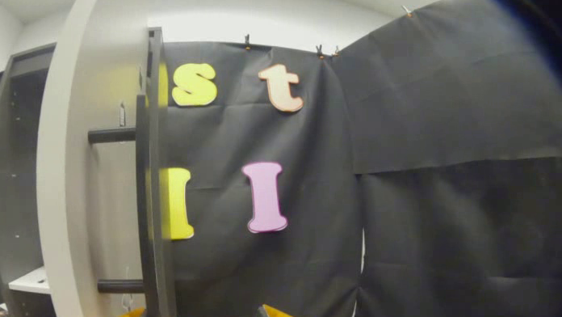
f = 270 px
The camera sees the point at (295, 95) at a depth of 1216 mm.
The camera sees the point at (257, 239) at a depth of 1029 mm.
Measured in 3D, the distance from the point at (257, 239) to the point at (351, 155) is 635 mm.
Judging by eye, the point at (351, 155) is 1240 mm from the camera.
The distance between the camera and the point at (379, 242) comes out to 1090 mm.
